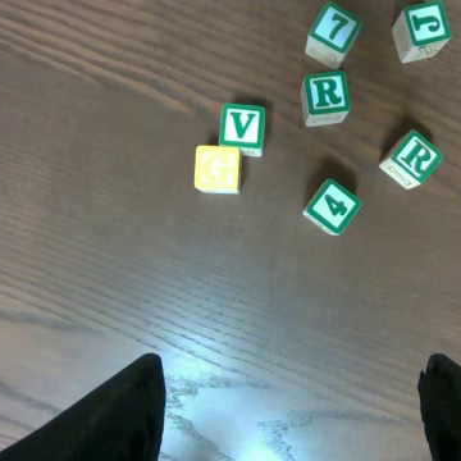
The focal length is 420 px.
For the plain yellow block near (217,159), what's the left/right correction for the gripper?

left: 51 mm

Depth estimate for the plain yellow block near (217,159), please.

291 mm

